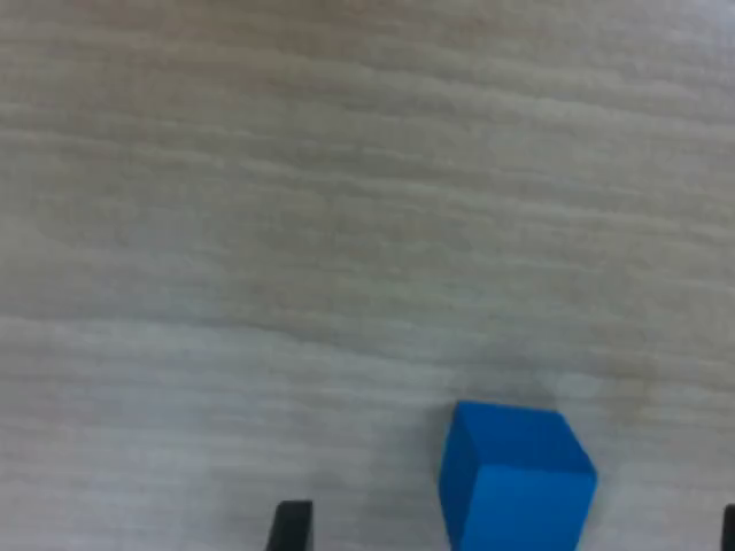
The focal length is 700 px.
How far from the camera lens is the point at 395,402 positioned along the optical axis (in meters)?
0.163

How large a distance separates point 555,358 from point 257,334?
0.068m

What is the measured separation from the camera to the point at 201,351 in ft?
0.514

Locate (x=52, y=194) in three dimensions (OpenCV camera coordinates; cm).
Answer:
(-6.3, -1.7, 14.2)

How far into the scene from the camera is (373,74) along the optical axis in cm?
13.6

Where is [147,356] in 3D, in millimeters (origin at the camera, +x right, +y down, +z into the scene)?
(-49, 18, 157)

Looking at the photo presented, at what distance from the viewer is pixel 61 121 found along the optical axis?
5.40 inches

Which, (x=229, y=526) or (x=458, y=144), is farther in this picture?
(x=229, y=526)

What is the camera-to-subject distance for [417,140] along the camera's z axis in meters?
0.141

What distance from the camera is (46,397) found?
0.159 meters

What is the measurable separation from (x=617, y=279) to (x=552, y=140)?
0.114 feet

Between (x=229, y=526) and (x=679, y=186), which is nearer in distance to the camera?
(x=679, y=186)

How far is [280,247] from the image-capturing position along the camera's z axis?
0.148m

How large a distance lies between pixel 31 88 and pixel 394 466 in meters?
0.113

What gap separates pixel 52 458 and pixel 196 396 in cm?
3.8

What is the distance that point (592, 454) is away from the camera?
6.71 inches

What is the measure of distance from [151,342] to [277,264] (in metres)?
0.034

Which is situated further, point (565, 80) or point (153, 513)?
point (153, 513)

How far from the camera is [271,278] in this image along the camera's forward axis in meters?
0.151

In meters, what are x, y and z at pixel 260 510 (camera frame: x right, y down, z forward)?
(-0.026, 0.057, 0.173)

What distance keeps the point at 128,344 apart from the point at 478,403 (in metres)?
0.080
